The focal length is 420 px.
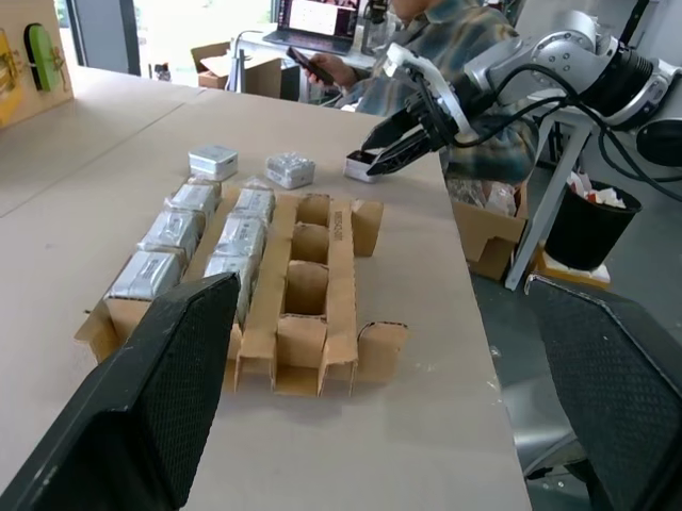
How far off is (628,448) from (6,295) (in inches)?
12.90

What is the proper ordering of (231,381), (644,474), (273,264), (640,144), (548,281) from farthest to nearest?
(640,144) > (273,264) > (231,381) > (548,281) > (644,474)

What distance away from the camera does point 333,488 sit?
19.5cm

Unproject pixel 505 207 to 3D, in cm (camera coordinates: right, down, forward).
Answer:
(56.7, -17.8, 147.1)

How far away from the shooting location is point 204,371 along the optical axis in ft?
0.255

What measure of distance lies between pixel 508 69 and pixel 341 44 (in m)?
1.139

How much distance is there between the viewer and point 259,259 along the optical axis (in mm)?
262

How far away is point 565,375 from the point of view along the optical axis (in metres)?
0.086

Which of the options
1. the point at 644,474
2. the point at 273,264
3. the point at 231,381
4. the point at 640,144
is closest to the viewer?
the point at 644,474

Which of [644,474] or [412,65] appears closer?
[644,474]

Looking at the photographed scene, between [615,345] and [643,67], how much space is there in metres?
0.400

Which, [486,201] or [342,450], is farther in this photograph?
[486,201]

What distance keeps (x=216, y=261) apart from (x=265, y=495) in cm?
12.5

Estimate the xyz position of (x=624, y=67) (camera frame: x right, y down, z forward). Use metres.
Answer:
(0.243, -0.165, 0.359)

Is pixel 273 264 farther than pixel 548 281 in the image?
Yes

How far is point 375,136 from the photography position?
0.475 m

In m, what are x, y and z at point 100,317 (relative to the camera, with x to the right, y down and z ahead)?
(-0.124, 0.031, 0.213)

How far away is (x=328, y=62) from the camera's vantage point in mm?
1009

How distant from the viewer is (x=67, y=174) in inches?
15.67

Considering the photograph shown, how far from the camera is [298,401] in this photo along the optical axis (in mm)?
232

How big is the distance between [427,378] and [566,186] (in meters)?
1.340

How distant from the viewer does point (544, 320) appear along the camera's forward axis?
0.097m

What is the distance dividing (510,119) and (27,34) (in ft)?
1.726
